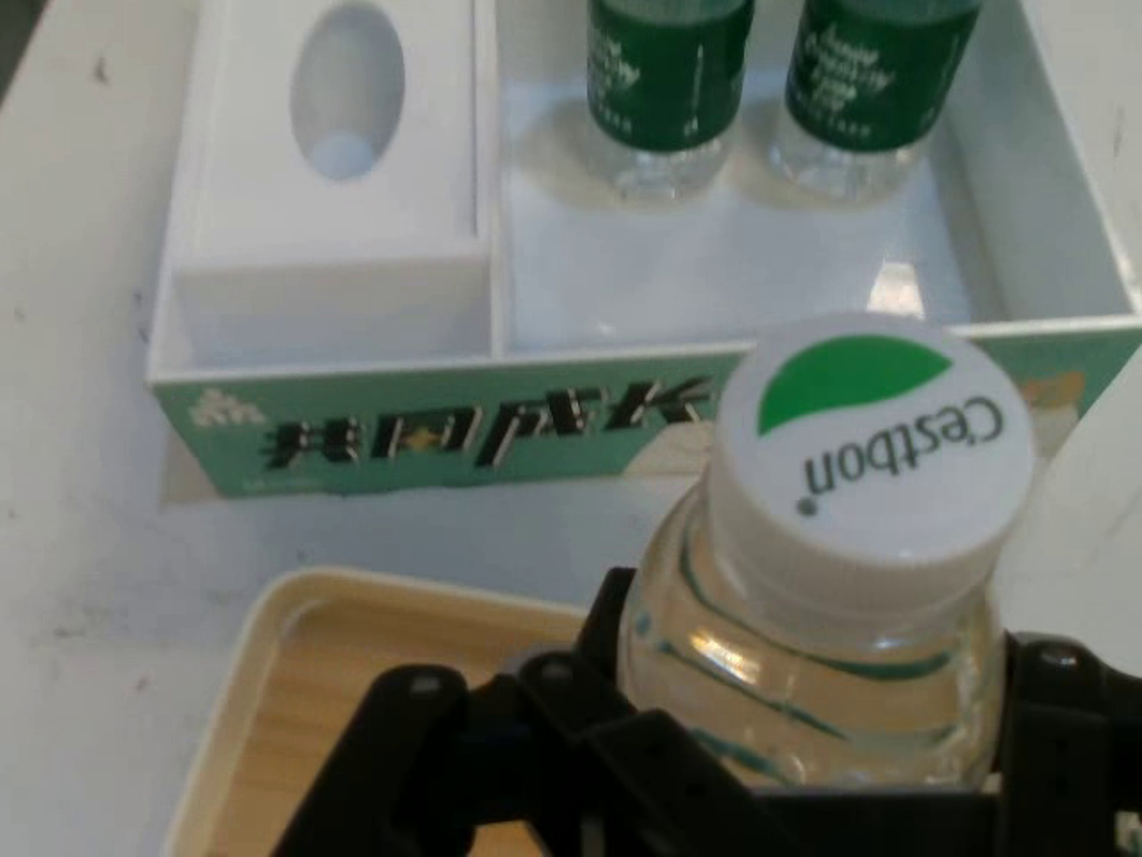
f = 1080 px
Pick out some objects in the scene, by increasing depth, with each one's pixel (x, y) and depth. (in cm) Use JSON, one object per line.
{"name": "white green box", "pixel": [400, 263], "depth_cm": 34.0}
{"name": "wooden tray", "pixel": [306, 656], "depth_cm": 35.5}

